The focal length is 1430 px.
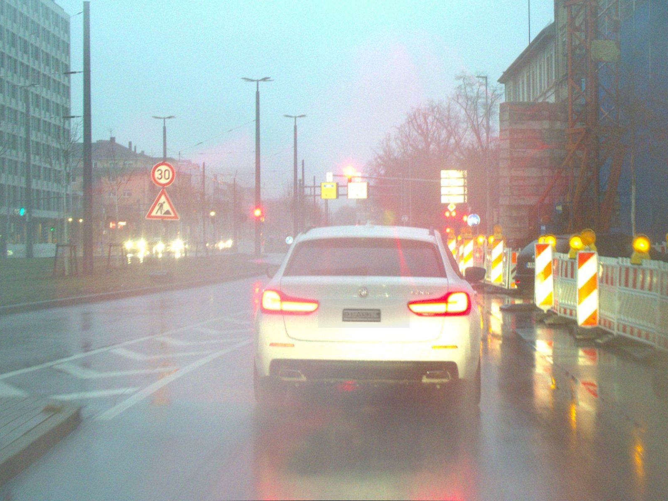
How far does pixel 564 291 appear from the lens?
77.4ft

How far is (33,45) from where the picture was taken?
33052mm

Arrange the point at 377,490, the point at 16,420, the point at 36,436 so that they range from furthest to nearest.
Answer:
the point at 377,490
the point at 16,420
the point at 36,436

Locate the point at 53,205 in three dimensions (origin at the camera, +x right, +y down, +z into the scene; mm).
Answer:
(-6564, -1044, 33413)

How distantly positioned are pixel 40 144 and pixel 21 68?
1.79 m

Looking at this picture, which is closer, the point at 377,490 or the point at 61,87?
the point at 377,490

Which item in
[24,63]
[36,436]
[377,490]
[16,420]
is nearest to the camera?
[36,436]

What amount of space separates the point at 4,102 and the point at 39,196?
4.07 metres

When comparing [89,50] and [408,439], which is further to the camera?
[89,50]

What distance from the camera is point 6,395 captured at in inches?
432

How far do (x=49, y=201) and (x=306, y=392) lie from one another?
78.9 ft

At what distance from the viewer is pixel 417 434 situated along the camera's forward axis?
1032cm

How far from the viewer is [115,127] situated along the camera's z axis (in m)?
33.6

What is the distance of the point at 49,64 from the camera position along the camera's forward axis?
33239 mm

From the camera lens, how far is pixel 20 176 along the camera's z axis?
33.4 m

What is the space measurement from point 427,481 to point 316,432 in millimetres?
872

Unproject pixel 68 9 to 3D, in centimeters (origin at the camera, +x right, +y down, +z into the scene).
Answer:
(-614, -554, 3311)

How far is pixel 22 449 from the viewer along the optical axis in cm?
864

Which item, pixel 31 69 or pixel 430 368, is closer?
pixel 430 368

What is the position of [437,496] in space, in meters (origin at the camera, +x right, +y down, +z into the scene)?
(0.74, 1.74, 10.23)

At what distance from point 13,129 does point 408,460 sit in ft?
80.7

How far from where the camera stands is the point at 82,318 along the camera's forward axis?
110 ft

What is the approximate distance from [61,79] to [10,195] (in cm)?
296
